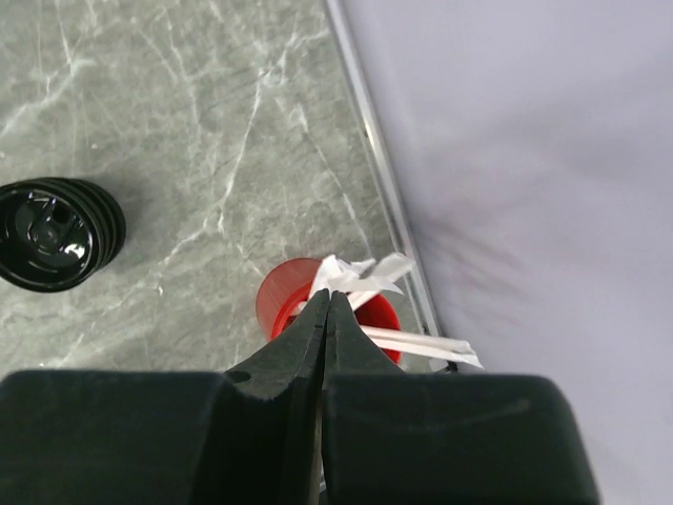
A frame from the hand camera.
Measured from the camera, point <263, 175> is 18in away.
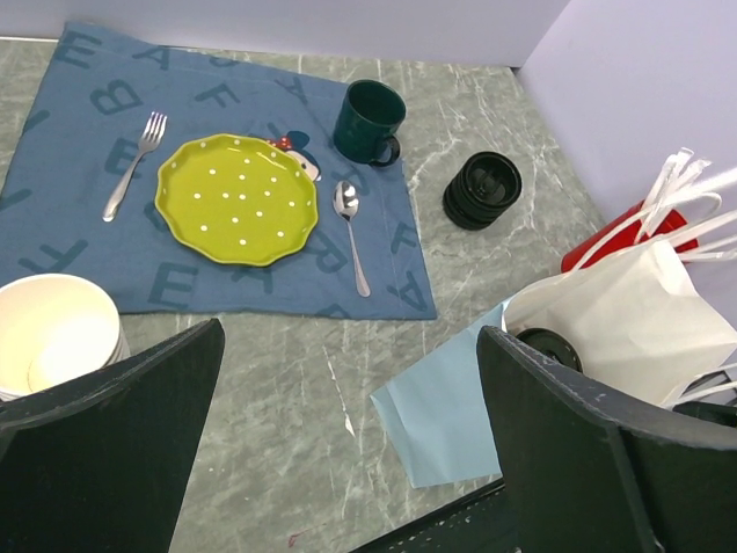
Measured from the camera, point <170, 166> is 22in away.
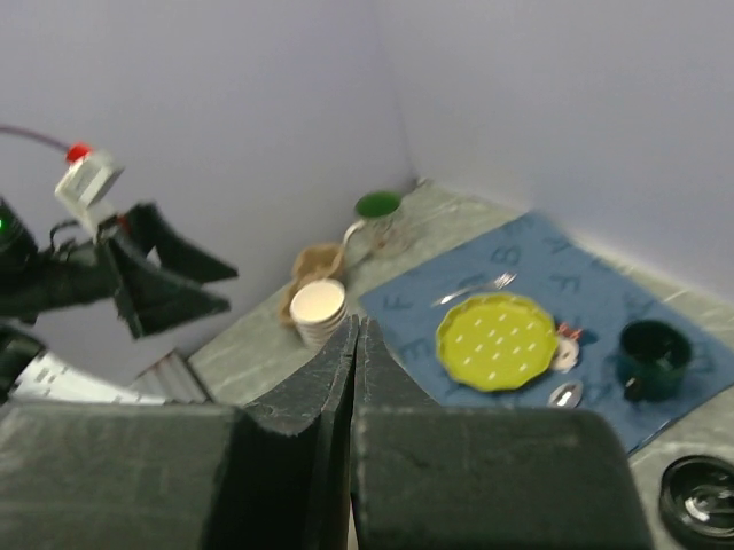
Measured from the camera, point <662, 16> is 22in away.
